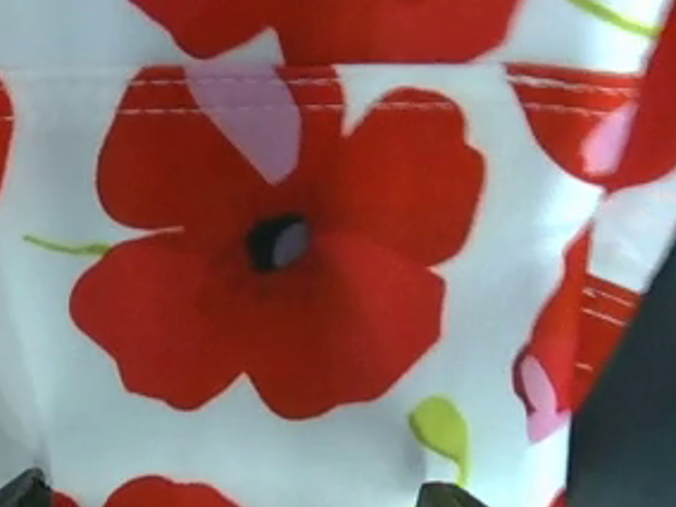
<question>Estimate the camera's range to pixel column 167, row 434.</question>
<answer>Around 137 millimeters</answer>
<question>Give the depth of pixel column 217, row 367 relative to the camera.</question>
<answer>Around 134 millimeters</answer>
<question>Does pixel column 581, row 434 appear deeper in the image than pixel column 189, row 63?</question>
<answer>Yes</answer>
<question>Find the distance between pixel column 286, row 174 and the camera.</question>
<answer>Around 125 millimeters</answer>
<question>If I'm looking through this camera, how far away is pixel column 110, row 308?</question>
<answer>Around 127 millimeters</answer>
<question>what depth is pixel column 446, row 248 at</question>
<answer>Around 135 millimeters</answer>
